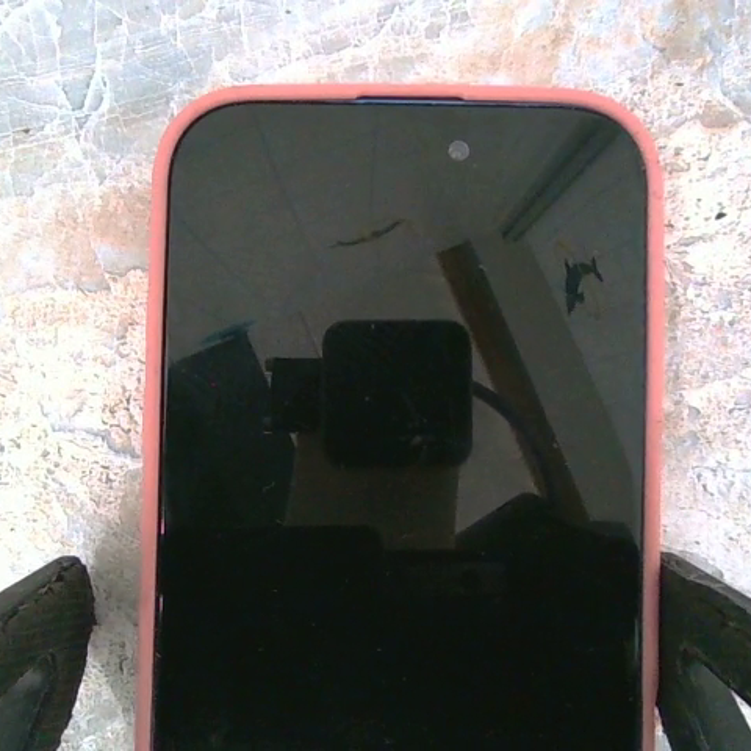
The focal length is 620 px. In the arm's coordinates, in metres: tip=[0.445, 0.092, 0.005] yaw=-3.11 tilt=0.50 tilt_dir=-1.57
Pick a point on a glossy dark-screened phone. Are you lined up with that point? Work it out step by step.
Glossy dark-screened phone: at (401, 543)
Spot straight below the gripper: (365, 589)
Gap right in the picture: about 0.005 m
Gap up in the picture: about 0.009 m
Picture right, in the arm's axes = (cos(yaw), sin(yaw)) = (cos(-3.11), sin(-3.11)) = (-1.000, -0.032)
Picture up, in the arm's axes = (-sin(yaw), cos(yaw)) = (0.032, -1.000)
Move = gap right * picture right + gap up * picture up = 0.005 * (-1.000, -0.032) + 0.009 * (0.032, -1.000) = (-0.005, -0.009) m
Goal = tip + move = (0.445, 0.092) + (-0.005, -0.009) = (0.440, 0.083) m
Distance to move = sqrt((-0.005)^2 + (-0.009)^2) = 0.010 m
Lined up (within 0.02 m)? 0.010 < 0.02, so yes
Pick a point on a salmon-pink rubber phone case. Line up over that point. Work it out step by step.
Salmon-pink rubber phone case: at (307, 93)
Spot straight below the gripper: (365, 589)
Gap right in the picture: about -0.009 m
Gap up in the picture: about 0.076 m
Picture right, in the arm's axes = (cos(yaw), sin(yaw)) = (cos(-3.11), sin(-3.11)) = (-1.000, -0.032)
Picture up, in the arm's axes = (-sin(yaw), cos(yaw)) = (0.032, -1.000)
Move = gap right * picture right + gap up * picture up = -0.009 * (-1.000, -0.032) + 0.076 * (0.032, -1.000) = (0.011, -0.076) m
Goal = tip + move = (0.445, 0.092) + (0.011, -0.076) = (0.456, 0.016) m
Distance to move = sqrt(0.011^2 + (-0.076)^2) = 0.077 m
Lined up before the move (within 0.02 m)? 0.077 >= 0.02, so no
